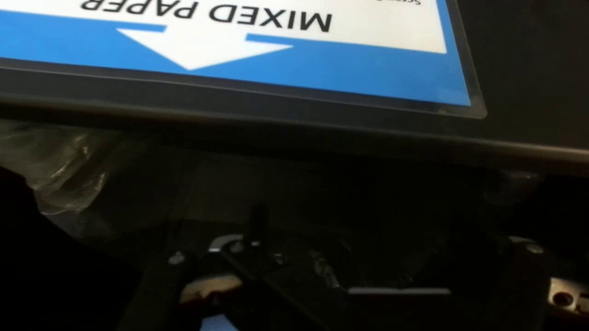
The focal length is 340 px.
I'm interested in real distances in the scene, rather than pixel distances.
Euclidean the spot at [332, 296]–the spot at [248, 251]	4cm.
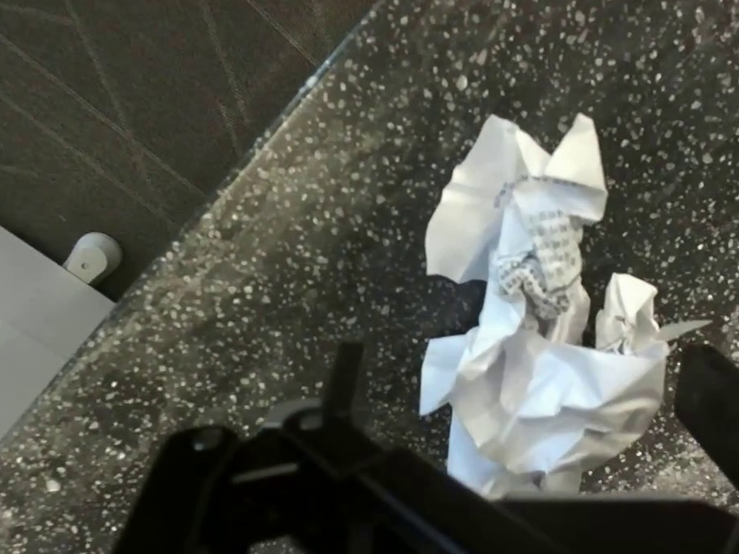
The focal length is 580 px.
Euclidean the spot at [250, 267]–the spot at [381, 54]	8cm.
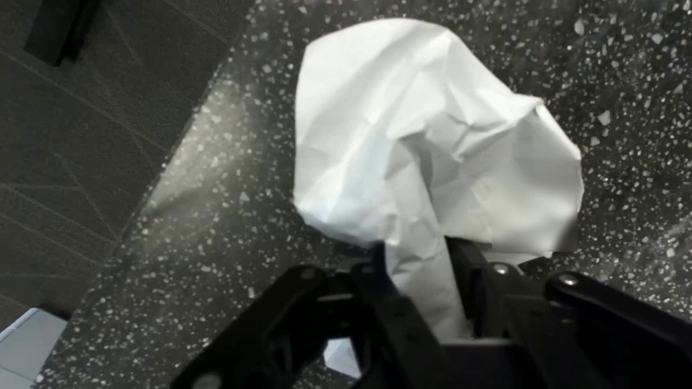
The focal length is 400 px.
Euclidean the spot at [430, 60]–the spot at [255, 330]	9cm.
